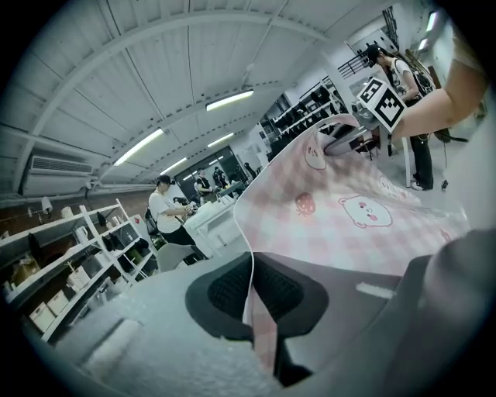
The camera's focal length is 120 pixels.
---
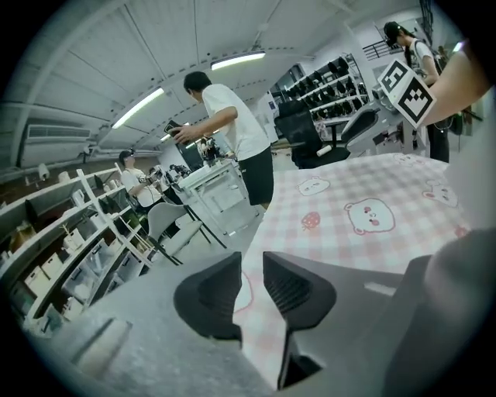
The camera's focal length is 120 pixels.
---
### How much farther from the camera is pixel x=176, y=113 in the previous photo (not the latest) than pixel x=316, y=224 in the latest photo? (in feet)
6.0 feet

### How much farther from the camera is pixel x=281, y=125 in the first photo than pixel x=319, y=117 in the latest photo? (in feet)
2.7 feet

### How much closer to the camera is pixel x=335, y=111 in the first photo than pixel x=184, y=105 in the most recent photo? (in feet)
3.7 feet

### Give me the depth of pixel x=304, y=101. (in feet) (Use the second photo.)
8.2 feet

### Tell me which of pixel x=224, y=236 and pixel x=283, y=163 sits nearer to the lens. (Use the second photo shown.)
Pixel x=224, y=236

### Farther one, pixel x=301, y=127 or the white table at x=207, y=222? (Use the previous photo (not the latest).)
Pixel x=301, y=127

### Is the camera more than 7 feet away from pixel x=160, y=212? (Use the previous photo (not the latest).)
No

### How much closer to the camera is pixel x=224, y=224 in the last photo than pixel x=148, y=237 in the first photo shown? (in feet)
1.4 feet

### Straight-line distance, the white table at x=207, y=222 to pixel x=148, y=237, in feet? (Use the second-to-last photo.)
7.5 feet

